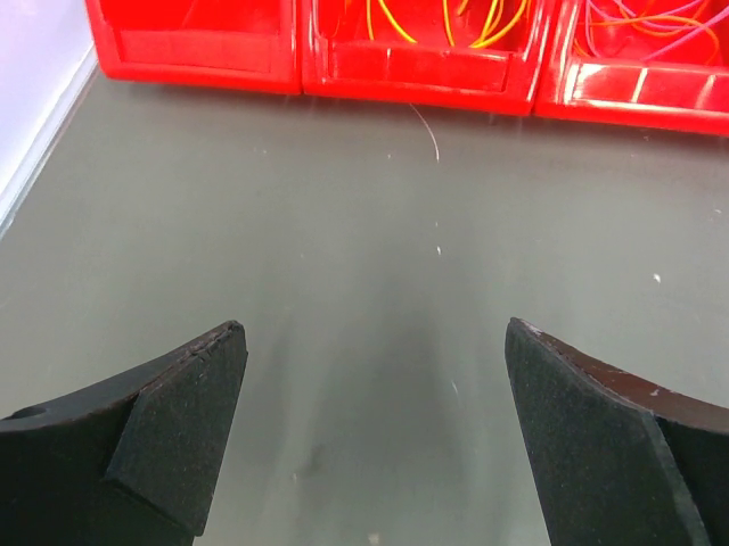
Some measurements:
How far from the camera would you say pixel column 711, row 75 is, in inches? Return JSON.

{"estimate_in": 8.0}

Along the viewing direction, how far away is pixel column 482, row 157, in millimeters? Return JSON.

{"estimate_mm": 249}

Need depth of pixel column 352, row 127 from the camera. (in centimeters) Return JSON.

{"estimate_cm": 26.4}

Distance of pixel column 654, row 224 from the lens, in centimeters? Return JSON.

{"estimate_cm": 22.5}

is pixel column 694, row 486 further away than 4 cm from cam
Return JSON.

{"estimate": true}

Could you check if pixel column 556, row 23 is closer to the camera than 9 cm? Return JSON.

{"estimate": false}

